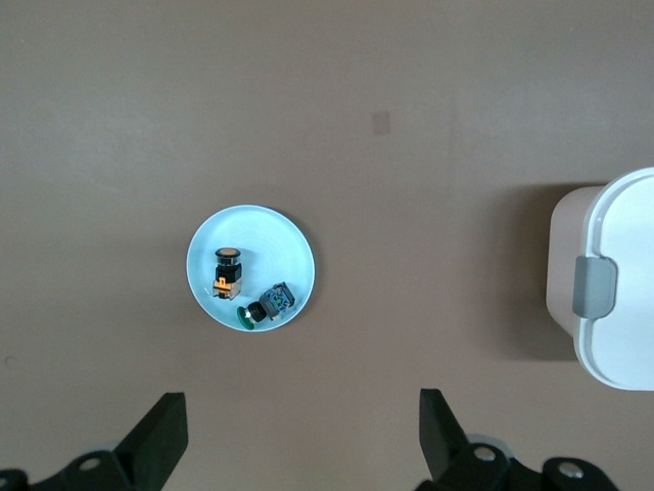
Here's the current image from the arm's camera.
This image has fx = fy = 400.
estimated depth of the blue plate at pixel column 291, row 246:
56.9cm.
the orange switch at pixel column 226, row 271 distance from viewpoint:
54.7cm.
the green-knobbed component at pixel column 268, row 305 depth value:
55.8cm.
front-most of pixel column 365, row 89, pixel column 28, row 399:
Pixel column 365, row 89.
